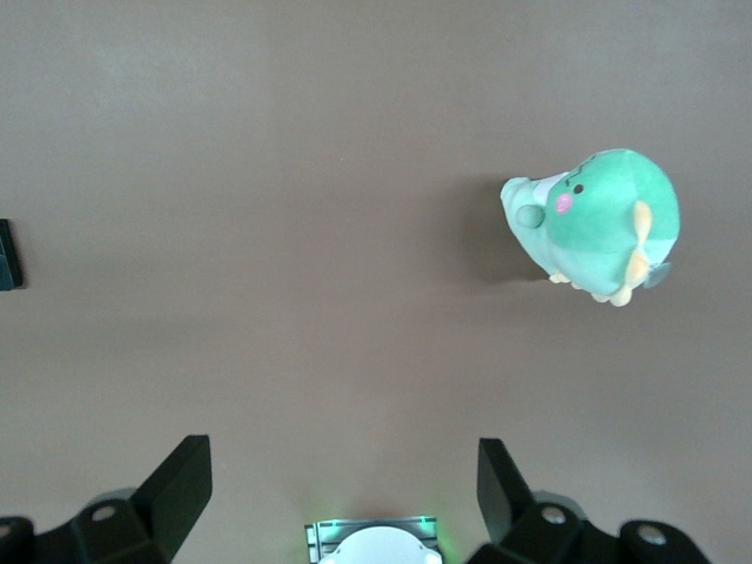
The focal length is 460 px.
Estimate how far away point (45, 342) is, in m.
0.57
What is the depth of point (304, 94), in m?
0.48
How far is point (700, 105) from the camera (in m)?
0.50
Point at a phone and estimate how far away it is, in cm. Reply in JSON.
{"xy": [8, 254], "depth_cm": 52.3}
